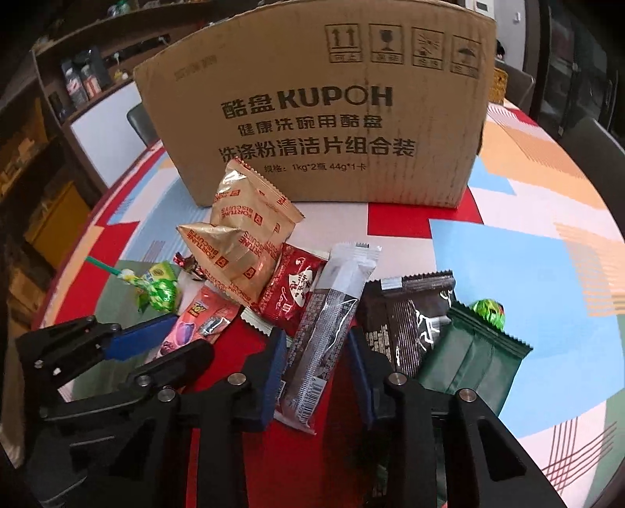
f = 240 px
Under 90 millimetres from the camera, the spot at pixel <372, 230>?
nope
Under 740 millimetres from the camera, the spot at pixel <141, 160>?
yep
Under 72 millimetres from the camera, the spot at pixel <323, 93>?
nope
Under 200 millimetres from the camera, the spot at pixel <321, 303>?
yep
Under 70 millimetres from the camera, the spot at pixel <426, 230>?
nope
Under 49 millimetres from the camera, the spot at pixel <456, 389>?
nope
